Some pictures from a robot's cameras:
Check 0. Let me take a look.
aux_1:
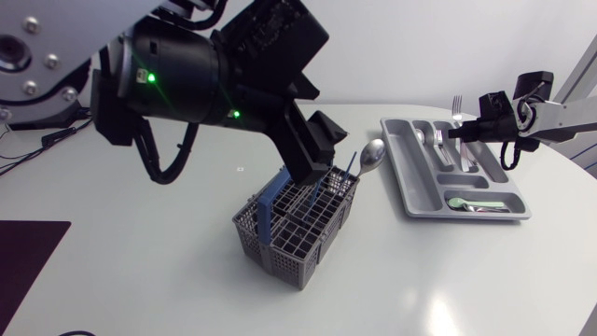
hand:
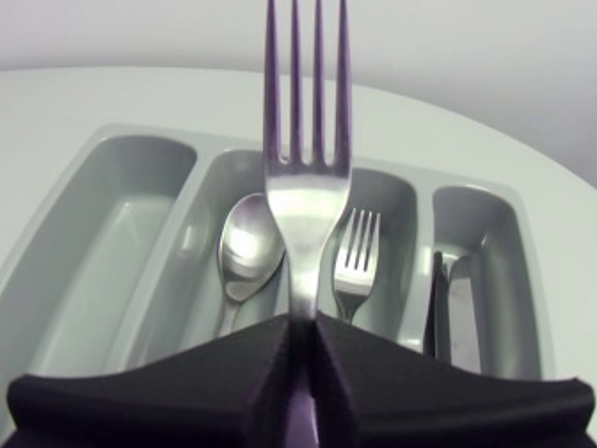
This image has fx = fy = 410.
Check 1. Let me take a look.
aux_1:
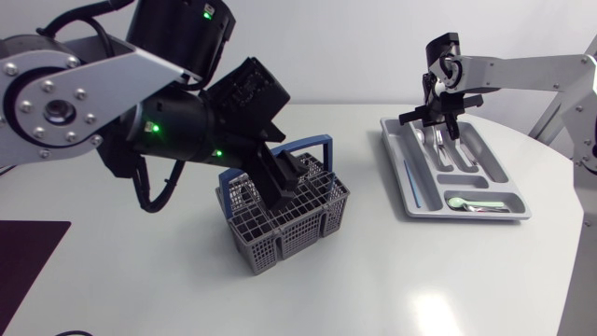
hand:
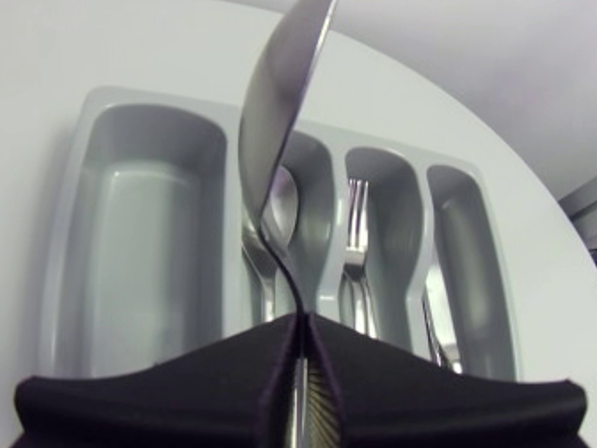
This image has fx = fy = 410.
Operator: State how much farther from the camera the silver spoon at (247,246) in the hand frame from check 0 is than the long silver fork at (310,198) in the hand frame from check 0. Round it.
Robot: approx. 14 cm
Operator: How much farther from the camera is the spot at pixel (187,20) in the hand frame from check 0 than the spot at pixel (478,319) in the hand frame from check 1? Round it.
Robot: 13 cm
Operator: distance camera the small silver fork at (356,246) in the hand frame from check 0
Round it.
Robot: approx. 24 cm
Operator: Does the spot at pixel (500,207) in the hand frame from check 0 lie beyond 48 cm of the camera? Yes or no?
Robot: no
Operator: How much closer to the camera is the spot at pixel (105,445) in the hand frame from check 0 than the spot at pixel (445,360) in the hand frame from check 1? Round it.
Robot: 23 cm
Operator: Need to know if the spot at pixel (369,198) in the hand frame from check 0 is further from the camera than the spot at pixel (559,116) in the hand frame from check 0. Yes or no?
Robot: no
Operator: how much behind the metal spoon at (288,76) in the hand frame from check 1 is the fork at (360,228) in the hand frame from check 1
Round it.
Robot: approx. 21 cm
